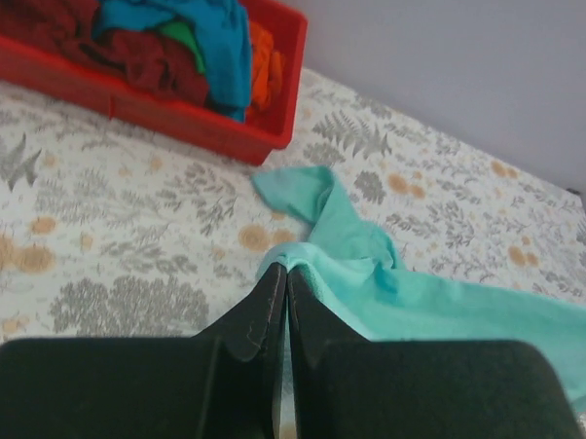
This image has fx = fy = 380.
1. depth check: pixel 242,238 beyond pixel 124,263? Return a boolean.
true
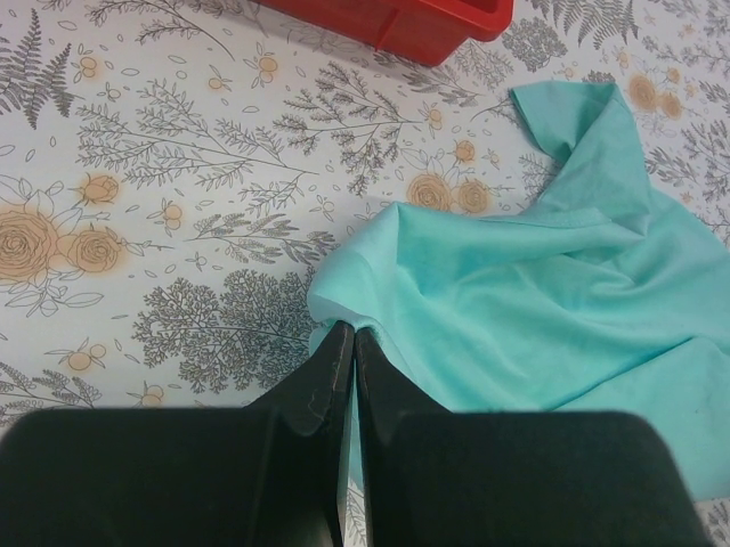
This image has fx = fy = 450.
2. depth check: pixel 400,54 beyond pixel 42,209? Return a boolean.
true
